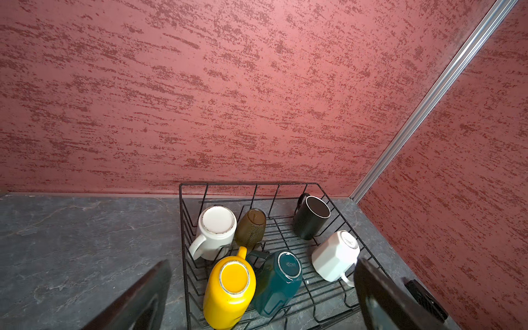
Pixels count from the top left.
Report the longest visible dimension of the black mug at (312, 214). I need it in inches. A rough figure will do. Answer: It comes to about 5 inches.
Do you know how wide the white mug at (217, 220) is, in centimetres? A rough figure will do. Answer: About 8 centimetres across.
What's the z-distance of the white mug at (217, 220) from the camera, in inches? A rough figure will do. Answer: Approximately 16 inches.
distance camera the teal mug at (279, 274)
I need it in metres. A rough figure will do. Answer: 0.33 metres, roughly.
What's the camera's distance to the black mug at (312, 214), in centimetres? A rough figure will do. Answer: Maybe 52 centimetres.
